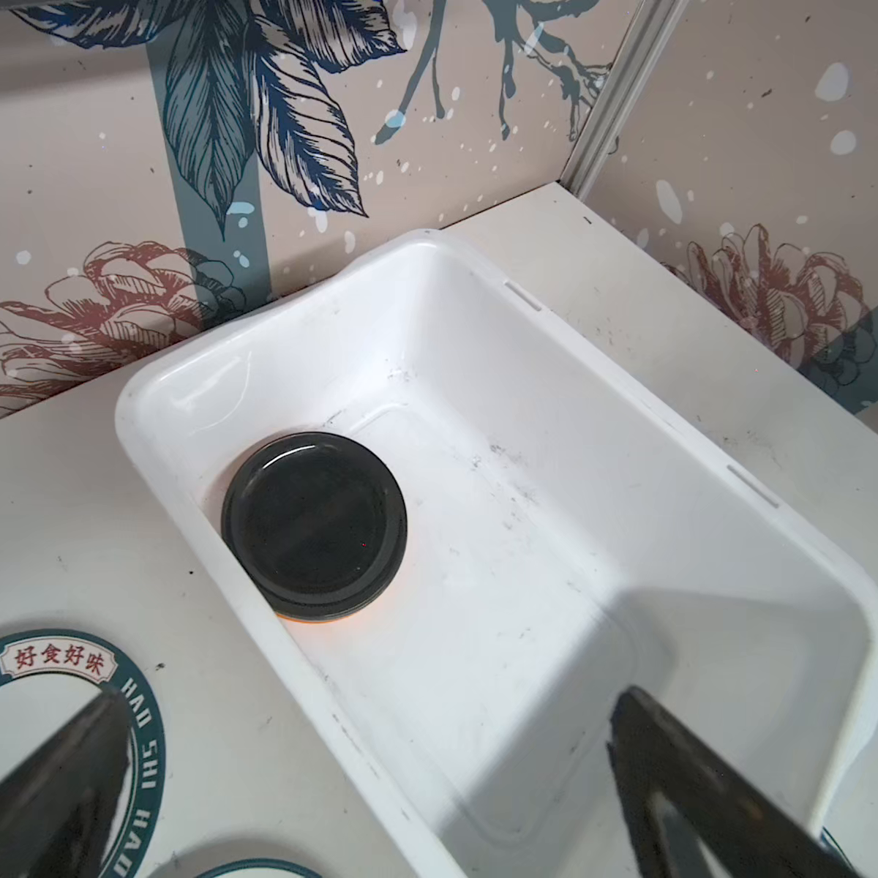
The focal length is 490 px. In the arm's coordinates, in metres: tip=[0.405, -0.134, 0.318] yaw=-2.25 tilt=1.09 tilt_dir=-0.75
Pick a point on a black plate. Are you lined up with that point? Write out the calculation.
Black plate: pixel (315, 507)
Where the gripper would land if lowered straight down: (308, 782)
Error right in the picture ≈ -0.005 m
Error up in the picture ≈ 0.180 m
Picture right, in the arm's axes = (cos(yaw), sin(yaw)) = (cos(-2.25), sin(-2.25)) = (-0.628, -0.778)
Picture up, in the arm's axes = (-sin(yaw), cos(yaw)) = (0.778, -0.628)
Move = error right × picture right + error up × picture up = -0.005 × (-0.628, -0.778) + 0.180 × (0.778, -0.628) = (0.143, -0.109) m
Goal = tip + move = (0.405, -0.134) + (0.143, -0.109) = (0.548, -0.243) m
Distance to move = √(0.143² + (-0.109)²) = 0.180 m
Lined up (within 0.02 m)? 0.180 ≥ 0.02, so no
